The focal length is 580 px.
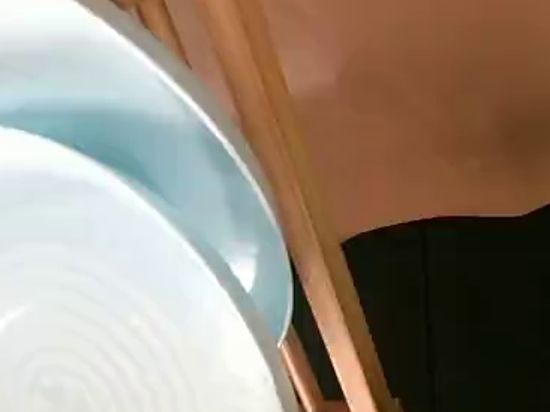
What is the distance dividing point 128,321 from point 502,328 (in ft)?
1.839

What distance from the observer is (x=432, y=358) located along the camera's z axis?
663mm

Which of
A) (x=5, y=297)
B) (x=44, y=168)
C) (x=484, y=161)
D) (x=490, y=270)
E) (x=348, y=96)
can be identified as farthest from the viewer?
(x=490, y=270)

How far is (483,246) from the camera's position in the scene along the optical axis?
0.672 metres

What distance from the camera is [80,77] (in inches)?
5.81

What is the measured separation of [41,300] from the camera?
0.177 meters

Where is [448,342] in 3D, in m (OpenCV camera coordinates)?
(0.205, 0.161, 0.658)

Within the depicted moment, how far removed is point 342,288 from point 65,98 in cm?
10.3

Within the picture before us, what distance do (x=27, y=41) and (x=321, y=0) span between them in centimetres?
26.6

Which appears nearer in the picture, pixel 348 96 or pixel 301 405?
pixel 301 405

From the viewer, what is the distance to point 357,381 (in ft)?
0.684

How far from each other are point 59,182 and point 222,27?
2.29 inches

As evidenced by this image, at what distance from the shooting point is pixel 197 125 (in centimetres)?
14.6

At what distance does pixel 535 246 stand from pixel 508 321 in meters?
0.092

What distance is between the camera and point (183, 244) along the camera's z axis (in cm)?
13.0

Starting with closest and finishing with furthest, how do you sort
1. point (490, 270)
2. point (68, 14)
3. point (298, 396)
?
1. point (68, 14)
2. point (298, 396)
3. point (490, 270)

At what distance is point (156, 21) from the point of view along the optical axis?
6.59 inches

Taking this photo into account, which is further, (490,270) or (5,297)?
(490,270)

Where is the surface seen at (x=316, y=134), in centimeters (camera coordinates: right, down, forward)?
(3.8, -6.3, 52.6)

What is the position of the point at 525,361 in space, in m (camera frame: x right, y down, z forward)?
(0.275, 0.171, 0.601)

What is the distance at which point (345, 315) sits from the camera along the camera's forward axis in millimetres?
199

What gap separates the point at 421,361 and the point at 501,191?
0.729ft
